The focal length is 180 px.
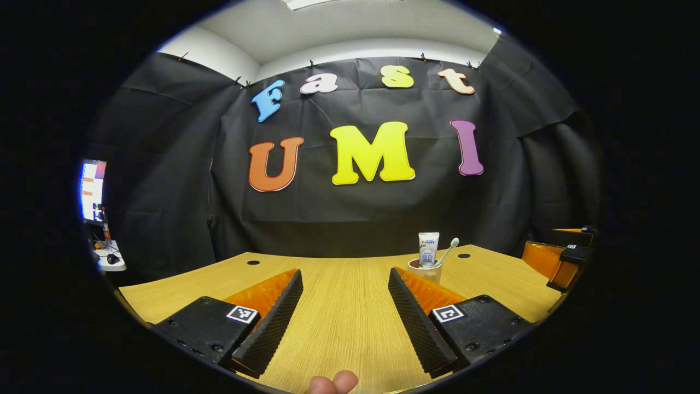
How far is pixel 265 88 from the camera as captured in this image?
60.3 cm

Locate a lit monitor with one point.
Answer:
(92, 188)

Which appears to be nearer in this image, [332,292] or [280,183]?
[332,292]

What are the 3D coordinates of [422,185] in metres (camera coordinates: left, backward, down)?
(-0.260, -0.570, -0.059)

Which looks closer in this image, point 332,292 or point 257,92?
point 332,292

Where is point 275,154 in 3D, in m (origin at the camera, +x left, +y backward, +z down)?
(0.282, -0.616, -0.203)

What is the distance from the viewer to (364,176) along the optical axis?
57.0cm

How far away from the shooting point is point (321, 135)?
1.968 feet

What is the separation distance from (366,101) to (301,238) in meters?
0.633

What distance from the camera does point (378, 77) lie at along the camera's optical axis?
56.5cm

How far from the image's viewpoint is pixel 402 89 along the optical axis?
560 millimetres

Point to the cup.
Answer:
(429, 272)

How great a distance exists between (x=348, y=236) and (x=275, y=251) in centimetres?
29.1

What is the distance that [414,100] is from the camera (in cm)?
56.1

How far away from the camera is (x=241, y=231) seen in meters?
0.618

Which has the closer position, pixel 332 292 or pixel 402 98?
pixel 332 292

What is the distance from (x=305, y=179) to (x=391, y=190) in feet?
0.981

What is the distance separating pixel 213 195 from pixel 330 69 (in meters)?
0.825

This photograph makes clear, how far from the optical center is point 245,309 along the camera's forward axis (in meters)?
0.065
